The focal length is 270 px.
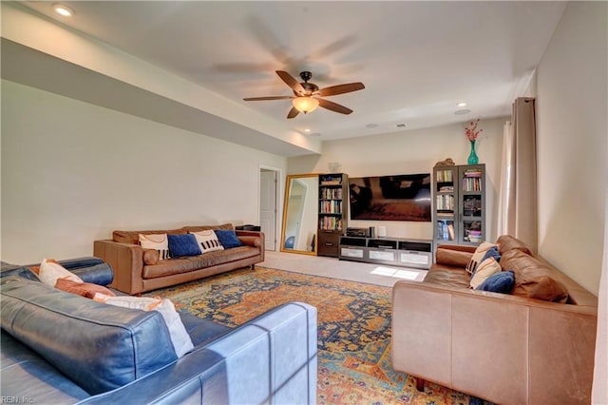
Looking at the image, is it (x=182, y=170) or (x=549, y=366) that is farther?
(x=182, y=170)

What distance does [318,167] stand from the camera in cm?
646

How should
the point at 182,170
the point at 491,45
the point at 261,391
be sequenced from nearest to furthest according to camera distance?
the point at 261,391 → the point at 491,45 → the point at 182,170

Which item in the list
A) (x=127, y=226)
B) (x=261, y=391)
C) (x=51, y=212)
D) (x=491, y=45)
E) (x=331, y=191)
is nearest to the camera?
(x=261, y=391)

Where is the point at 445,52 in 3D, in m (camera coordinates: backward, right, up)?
(-2.71, 1.44, 1.53)

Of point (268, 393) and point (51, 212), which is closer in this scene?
point (268, 393)

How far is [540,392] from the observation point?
126 centimetres

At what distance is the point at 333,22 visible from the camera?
2.27m

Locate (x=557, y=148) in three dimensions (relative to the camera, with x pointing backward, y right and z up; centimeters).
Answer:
(-221, 211, 45)

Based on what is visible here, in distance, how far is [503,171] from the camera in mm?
4188

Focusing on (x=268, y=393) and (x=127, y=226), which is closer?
(x=268, y=393)

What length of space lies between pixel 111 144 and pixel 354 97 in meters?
3.42

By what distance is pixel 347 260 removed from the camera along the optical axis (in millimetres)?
5402

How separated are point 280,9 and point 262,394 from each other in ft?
8.31

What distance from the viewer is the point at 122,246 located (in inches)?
120

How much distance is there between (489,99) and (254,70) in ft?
10.9

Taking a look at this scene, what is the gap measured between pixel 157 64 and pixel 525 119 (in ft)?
13.5

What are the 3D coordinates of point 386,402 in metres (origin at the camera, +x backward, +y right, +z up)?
(-1.51, 0.47, -1.14)

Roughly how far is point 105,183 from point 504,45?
4.85 metres

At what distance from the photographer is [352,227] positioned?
5734 millimetres

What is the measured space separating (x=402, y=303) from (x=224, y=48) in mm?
2755

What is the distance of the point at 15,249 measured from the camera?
9.36 feet

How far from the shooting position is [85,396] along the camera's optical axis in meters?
0.72
